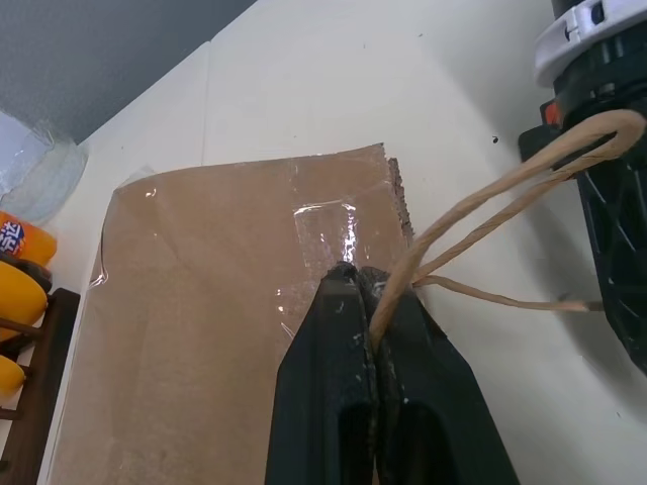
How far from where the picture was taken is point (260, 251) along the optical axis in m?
0.127

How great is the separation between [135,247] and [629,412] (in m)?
0.182

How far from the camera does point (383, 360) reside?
0.063 m

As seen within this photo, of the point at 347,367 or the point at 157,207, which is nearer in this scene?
the point at 347,367

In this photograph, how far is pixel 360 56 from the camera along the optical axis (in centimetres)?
32.6

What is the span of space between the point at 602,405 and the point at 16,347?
0.496 metres

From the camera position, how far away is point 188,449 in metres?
0.108

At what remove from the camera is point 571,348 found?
0.158 meters

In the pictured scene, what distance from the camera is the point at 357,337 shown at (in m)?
0.065

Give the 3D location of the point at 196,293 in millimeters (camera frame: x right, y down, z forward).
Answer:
(-40, 16, 128)

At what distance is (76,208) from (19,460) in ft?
1.077

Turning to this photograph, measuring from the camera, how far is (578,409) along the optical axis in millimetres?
148

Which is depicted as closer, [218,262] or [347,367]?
[347,367]

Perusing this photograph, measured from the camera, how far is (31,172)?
565mm

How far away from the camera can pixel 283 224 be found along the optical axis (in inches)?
5.10

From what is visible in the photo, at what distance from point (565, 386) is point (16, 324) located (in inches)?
16.88

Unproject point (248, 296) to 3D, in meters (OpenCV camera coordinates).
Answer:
(-0.022, 0.016, 0.124)

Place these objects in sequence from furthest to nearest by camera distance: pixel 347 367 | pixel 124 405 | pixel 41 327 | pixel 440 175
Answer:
pixel 41 327 > pixel 440 175 > pixel 124 405 > pixel 347 367

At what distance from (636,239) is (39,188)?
0.662 metres

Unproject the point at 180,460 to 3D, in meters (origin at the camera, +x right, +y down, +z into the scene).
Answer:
(-0.038, 0.058, 0.107)

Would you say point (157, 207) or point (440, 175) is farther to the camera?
point (440, 175)

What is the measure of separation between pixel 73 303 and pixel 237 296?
35.6 centimetres

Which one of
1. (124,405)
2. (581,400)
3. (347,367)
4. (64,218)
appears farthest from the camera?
(64,218)
